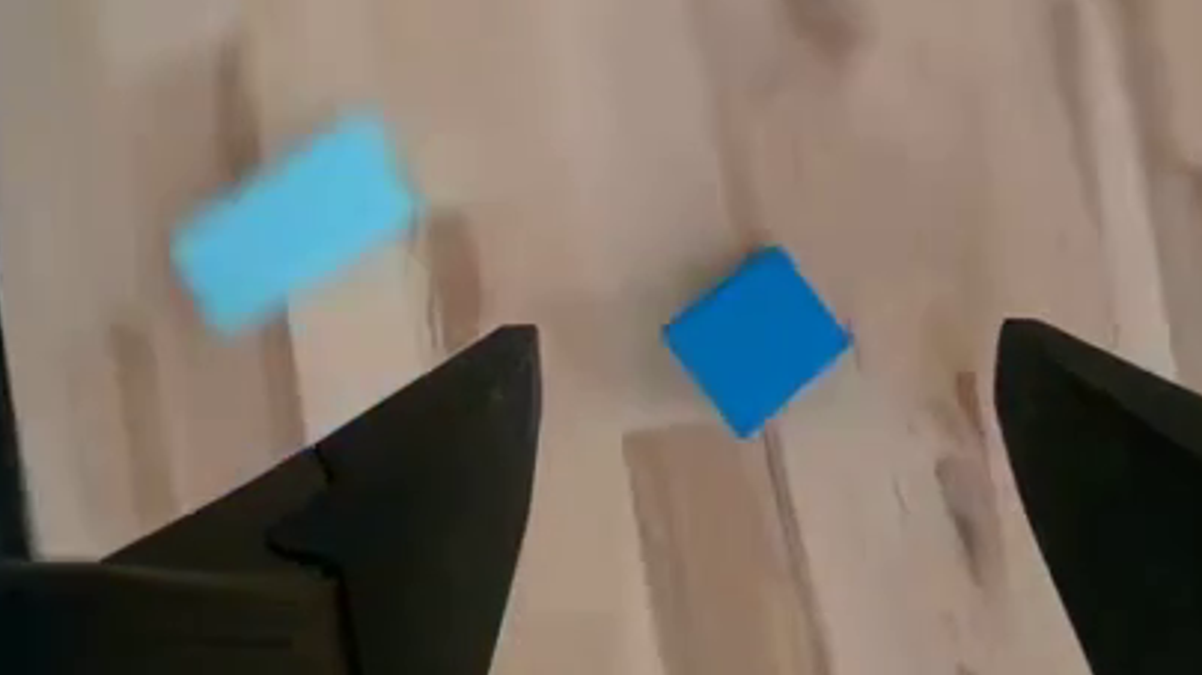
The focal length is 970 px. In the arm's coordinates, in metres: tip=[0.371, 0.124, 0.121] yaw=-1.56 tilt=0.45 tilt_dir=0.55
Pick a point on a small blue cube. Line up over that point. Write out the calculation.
Small blue cube: at (757, 340)
Where the gripper would land: (861, 284)
Error right in the picture ≈ -0.023 m
Error up in the picture ≈ -0.013 m
Picture right, in the arm's axes = (cos(yaw), sin(yaw)) = (cos(-1.56), sin(-1.56)) = (0.011, -1.000)
Picture up, in the arm's axes = (-sin(yaw), cos(yaw)) = (1.000, 0.011)
Move = error right × picture right + error up × picture up = -0.023 × (0.011, -1.000) + (-0.013) × (1.000, 0.011) = (-0.013, 0.023) m
Goal = tip + move = (0.371, 0.124) + (-0.013, 0.023) = (0.358, 0.147) m
Distance to move = √((-0.013)² + 0.023²) = 0.026 m
Already lined up (within 0.02 m)? 0.026 ≥ 0.02, so no
